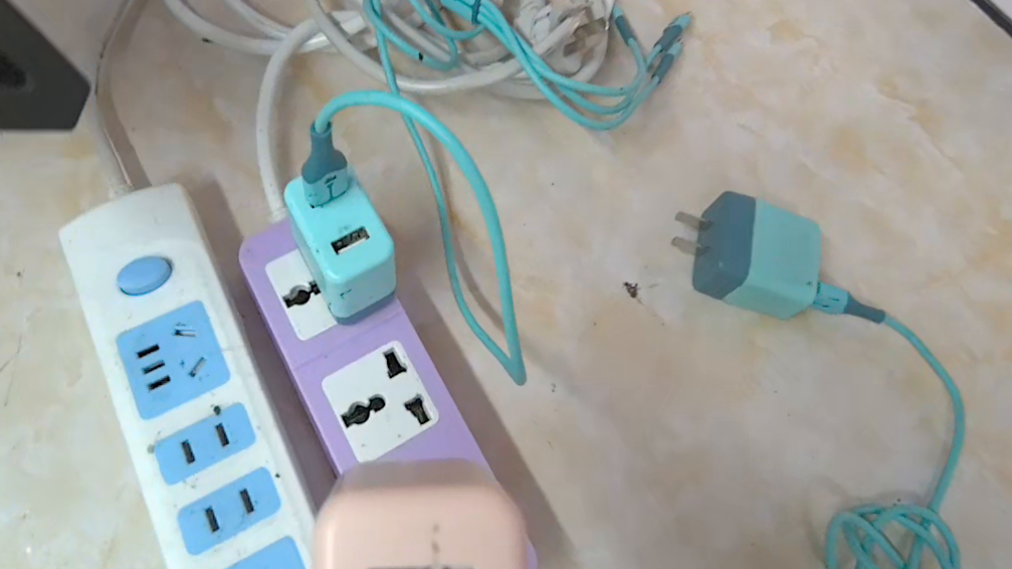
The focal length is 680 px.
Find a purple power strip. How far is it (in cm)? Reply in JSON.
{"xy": [359, 365], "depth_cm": 25.6}
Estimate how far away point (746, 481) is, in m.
0.284
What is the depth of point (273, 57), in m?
0.307
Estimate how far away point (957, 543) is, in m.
0.283
